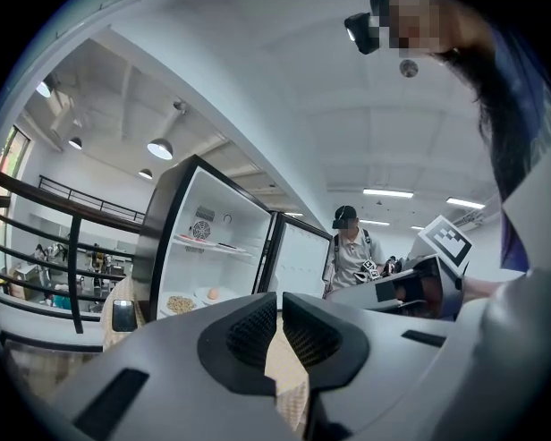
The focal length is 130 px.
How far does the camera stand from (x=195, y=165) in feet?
0.989

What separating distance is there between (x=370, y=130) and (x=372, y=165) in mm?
1032

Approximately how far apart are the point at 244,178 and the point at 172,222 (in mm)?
4377

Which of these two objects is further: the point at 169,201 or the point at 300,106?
the point at 300,106

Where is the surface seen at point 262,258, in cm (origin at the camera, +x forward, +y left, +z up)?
(57.7, 5.7, -16.8)

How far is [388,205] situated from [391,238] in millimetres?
1731

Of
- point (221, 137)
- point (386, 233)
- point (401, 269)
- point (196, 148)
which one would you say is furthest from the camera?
point (386, 233)

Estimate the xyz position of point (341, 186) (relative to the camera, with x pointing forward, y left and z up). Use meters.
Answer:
(4.089, -2.137, 1.123)

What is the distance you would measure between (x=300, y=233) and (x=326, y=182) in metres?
3.945

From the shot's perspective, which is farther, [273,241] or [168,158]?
[168,158]

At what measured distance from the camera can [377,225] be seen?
5119 mm

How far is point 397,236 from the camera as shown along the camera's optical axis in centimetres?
457.6

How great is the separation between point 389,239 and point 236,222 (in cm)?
648.2

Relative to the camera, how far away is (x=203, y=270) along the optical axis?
55.7 cm

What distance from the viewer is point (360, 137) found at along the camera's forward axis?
2362 mm

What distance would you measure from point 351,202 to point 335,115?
3.286m

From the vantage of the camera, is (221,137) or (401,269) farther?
(221,137)

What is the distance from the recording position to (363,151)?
8.723ft

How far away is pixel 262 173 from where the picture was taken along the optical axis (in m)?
3.886

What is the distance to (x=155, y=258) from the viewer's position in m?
0.242

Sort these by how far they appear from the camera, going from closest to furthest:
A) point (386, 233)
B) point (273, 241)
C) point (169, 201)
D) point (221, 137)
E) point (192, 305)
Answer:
point (169, 201)
point (192, 305)
point (273, 241)
point (221, 137)
point (386, 233)

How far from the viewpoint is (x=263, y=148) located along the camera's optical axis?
166.7 cm

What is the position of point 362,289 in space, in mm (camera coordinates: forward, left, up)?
(119, -93, -73)
